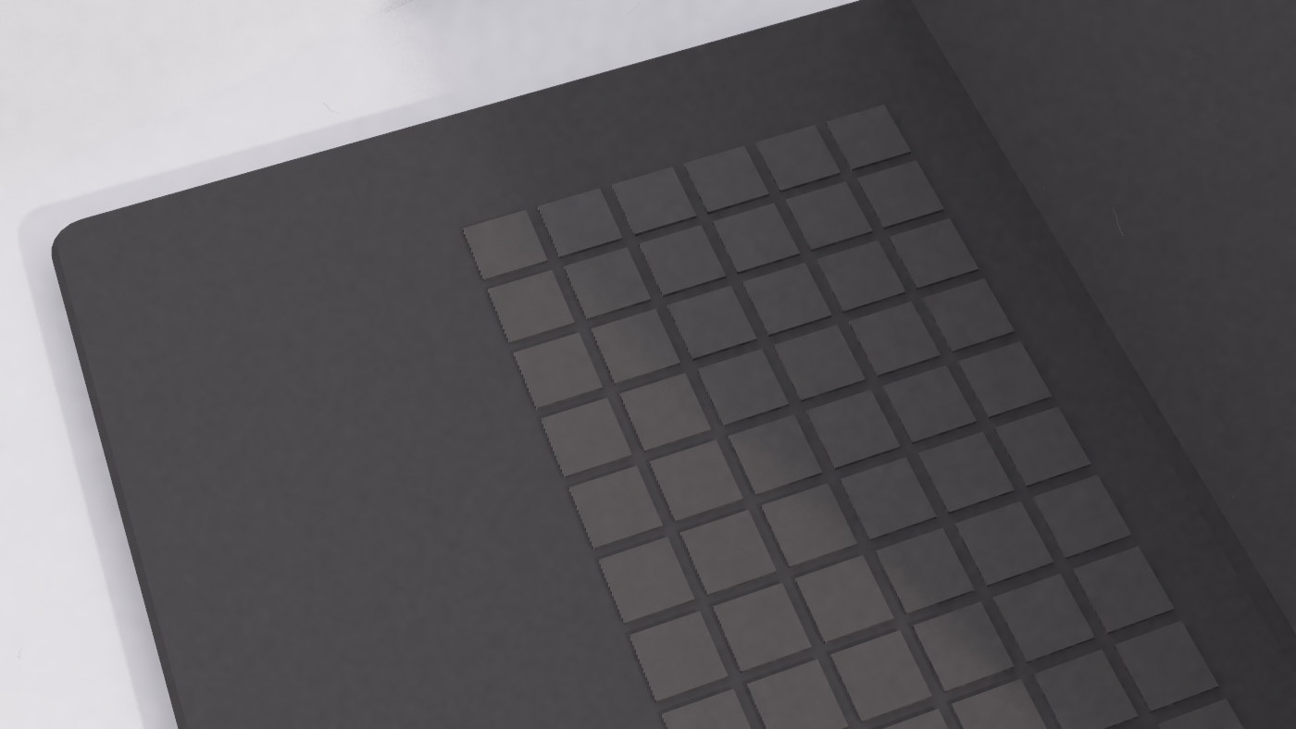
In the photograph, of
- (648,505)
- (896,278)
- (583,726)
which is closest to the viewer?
(583,726)

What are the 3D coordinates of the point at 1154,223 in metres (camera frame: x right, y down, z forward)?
(0.109, -0.030, 0.425)

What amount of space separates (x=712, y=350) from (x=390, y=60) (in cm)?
12.9

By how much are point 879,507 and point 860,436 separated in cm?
1.8

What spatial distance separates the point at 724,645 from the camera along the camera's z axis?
1.374 feet

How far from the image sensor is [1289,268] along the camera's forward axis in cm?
38.4

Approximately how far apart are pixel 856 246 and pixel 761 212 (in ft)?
0.080

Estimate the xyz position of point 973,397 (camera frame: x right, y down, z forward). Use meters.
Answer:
(0.074, 0.007, 0.453)

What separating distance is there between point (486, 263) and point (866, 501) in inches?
4.23

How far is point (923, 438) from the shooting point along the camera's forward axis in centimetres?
44.6

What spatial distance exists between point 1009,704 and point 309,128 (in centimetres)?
23.0

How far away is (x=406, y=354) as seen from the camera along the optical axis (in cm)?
45.8

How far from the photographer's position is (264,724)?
40.8 centimetres

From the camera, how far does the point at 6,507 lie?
17.66 inches

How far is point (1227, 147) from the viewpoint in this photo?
0.394m

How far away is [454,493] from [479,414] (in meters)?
0.021

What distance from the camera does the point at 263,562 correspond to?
42.8 centimetres

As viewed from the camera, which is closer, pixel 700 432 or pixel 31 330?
pixel 700 432

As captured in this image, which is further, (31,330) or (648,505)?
(31,330)

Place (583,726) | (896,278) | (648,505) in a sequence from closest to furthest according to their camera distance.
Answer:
(583,726) < (648,505) < (896,278)

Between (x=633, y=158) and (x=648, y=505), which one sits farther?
(x=633, y=158)

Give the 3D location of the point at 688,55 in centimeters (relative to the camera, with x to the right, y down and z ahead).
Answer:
(1.0, -7.9, 50.8)

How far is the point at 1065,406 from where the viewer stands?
0.452m
